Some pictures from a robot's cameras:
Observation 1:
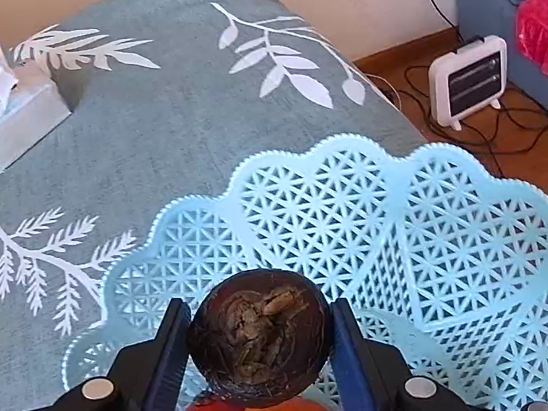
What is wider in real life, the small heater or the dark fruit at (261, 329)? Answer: The small heater
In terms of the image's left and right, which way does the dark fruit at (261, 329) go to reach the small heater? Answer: Right
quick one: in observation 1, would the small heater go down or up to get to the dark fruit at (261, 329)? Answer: Down
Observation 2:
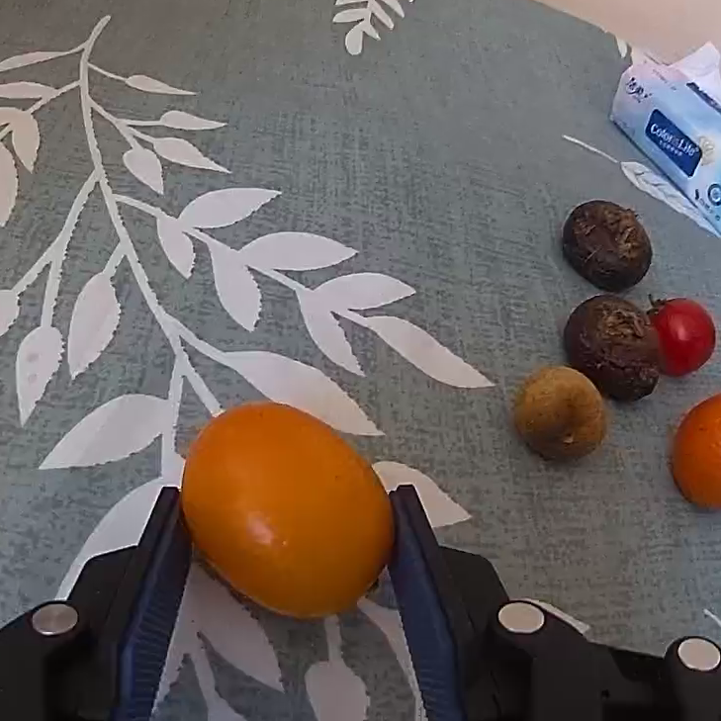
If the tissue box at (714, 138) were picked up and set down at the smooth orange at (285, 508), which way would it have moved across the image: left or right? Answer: Left
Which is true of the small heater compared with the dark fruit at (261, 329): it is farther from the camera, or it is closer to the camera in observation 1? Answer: Farther
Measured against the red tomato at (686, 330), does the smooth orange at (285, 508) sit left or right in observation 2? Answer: Left
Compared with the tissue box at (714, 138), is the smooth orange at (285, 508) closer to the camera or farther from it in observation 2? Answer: Closer
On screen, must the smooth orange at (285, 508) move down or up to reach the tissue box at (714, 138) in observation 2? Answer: Up
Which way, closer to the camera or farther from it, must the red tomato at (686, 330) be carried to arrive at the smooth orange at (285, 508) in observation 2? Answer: Closer
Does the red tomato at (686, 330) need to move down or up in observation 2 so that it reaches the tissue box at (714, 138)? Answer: Up
